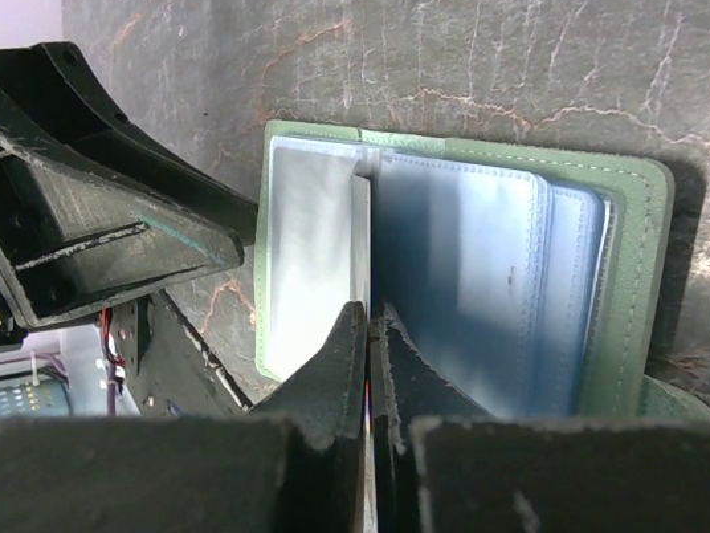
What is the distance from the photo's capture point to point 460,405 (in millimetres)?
83

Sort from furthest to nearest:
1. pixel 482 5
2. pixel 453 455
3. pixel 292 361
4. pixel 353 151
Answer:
1. pixel 292 361
2. pixel 353 151
3. pixel 482 5
4. pixel 453 455

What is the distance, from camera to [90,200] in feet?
0.69

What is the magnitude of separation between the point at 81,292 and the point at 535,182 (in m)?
0.18

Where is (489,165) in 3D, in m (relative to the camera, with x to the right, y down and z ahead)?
(0.033, -0.024, 0.136)

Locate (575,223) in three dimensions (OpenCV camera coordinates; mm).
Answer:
(45, -9, 114)

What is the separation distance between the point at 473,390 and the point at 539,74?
0.250 ft

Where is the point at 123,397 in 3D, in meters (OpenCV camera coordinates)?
(-0.195, 0.110, 0.495)

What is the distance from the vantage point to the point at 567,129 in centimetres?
12.1

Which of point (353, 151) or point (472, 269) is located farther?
point (353, 151)

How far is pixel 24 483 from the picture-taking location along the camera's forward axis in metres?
0.03

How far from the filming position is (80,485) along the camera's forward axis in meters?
0.03

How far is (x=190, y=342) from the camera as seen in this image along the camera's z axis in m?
0.34

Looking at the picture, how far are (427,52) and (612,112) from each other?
59 mm

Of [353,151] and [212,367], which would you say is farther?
[212,367]

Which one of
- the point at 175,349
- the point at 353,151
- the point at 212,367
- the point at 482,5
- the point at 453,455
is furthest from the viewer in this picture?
the point at 175,349

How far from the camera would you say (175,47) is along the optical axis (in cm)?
31.7

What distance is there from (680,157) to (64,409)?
82.7 centimetres

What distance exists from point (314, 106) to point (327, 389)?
0.14 m

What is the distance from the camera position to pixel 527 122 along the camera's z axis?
0.422 feet

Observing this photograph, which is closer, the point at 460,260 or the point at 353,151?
the point at 460,260

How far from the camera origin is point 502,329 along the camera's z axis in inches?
5.20

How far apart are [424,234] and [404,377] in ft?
0.21
